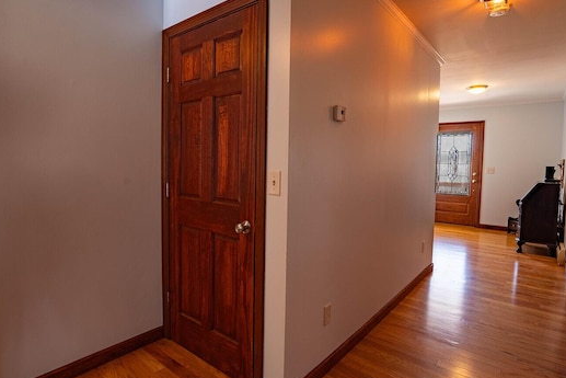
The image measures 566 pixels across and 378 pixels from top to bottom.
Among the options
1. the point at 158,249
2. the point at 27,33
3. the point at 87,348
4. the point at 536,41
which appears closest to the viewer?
the point at 27,33

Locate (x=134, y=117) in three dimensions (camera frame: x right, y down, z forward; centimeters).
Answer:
(-95, -45, 203)

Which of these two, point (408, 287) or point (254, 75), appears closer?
point (254, 75)

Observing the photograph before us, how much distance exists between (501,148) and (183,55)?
652cm

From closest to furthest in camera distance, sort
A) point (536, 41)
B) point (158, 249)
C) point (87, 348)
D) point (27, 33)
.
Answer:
point (27, 33) → point (87, 348) → point (158, 249) → point (536, 41)

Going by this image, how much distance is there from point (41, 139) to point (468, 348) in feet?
9.67

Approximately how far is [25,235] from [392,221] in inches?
100.0

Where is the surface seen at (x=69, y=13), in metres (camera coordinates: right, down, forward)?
(-1.16, -0.95, 1.70)

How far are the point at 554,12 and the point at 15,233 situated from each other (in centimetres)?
394

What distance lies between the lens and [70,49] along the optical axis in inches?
67.7

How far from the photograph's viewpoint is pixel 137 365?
199cm

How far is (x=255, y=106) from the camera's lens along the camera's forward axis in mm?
1694

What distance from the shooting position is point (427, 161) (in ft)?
11.9

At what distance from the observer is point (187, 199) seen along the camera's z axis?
2089 mm

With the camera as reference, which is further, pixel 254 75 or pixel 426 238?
pixel 426 238

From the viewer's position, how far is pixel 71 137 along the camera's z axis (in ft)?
5.75

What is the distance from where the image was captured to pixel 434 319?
9.25 ft

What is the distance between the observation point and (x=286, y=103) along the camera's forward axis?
159 centimetres

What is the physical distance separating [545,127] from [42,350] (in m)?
7.67

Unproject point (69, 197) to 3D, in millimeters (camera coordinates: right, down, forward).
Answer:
(-1192, 48, 1772)

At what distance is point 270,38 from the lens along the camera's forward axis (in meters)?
1.62

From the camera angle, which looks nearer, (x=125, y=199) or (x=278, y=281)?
(x=278, y=281)

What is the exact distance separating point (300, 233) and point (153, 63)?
1.46 m
